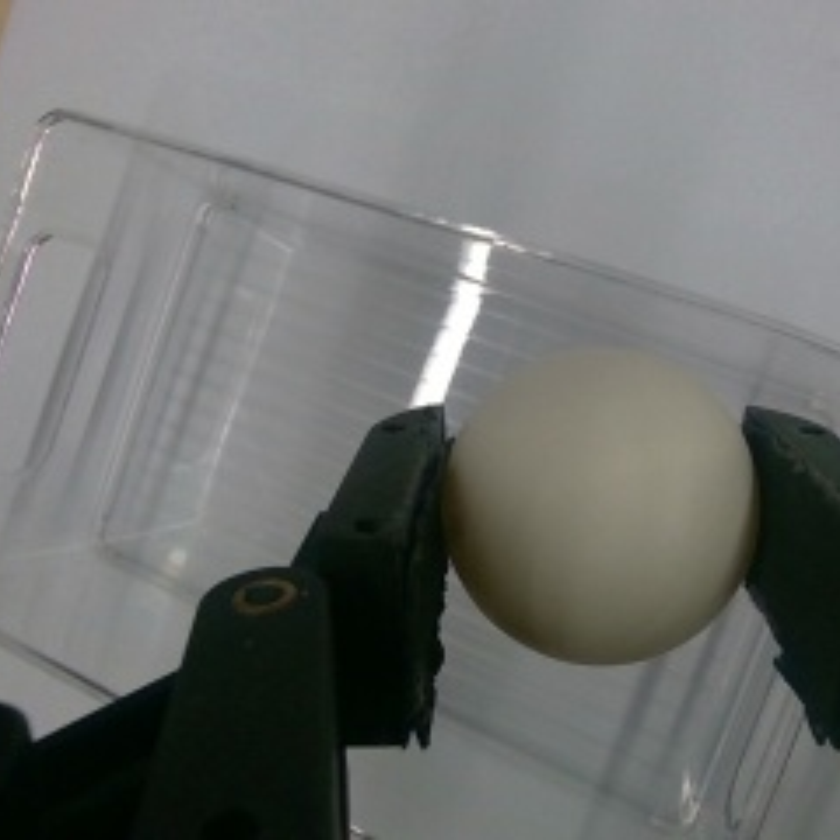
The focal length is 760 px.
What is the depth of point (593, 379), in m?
0.085
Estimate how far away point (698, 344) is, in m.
0.261
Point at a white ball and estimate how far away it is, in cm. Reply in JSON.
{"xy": [596, 502], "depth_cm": 7.7}
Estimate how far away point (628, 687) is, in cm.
26.3
